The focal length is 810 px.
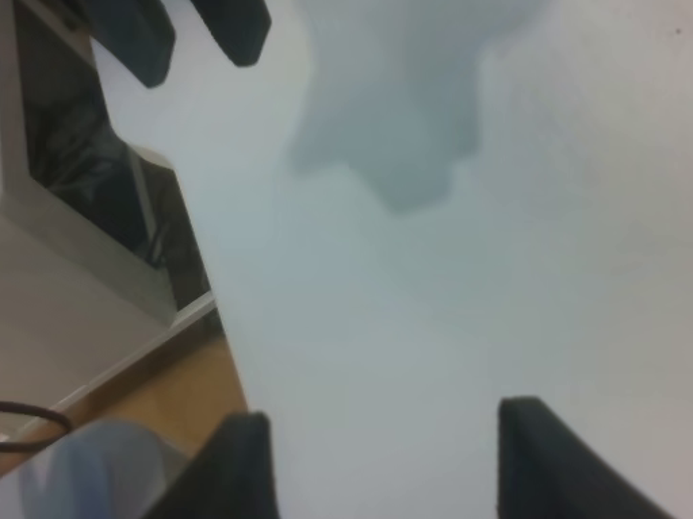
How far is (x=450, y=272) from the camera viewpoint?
0.28m

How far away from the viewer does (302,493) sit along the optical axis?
26.7cm

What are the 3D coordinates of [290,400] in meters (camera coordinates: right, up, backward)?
(-0.020, -0.049, -0.286)

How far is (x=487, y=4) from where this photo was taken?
1.094ft

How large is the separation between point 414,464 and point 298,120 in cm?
16.5

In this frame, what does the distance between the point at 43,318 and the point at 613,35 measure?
0.70 meters

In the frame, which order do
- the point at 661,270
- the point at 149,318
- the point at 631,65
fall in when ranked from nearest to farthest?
the point at 661,270, the point at 631,65, the point at 149,318

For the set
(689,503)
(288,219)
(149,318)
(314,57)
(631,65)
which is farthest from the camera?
(149,318)

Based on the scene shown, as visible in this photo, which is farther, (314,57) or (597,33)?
(314,57)

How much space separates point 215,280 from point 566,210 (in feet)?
0.46

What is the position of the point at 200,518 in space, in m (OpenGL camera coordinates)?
(-0.015, -0.027, -0.086)

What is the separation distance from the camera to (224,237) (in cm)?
34.0

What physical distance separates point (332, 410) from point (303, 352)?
1.04 inches

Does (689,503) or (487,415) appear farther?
(487,415)

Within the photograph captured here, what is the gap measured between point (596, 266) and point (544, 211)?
2.8 cm

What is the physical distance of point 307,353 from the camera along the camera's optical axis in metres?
0.29

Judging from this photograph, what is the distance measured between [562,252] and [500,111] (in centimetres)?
6.7

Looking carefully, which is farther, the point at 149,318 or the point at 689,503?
the point at 149,318

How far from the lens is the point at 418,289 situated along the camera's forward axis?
0.28 m

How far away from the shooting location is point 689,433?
222 mm

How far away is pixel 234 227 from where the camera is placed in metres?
0.34

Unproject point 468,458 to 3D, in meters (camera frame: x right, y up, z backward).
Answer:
(0.037, -0.060, -0.246)

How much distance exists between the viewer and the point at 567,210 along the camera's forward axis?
27.0cm
